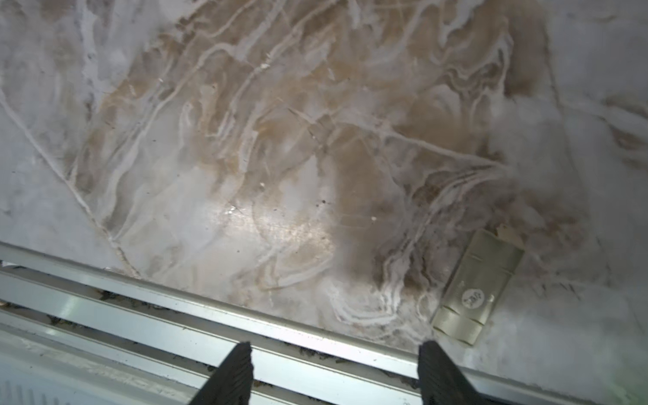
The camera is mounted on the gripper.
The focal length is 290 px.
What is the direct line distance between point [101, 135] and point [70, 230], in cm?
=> ~6.6 cm
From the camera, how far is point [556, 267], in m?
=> ~0.132 m
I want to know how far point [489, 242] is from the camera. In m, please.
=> ~0.136 m
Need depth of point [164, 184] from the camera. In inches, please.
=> ~6.8 in
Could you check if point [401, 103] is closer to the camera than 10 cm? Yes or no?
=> no
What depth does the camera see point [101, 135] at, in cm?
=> ~17.7 cm
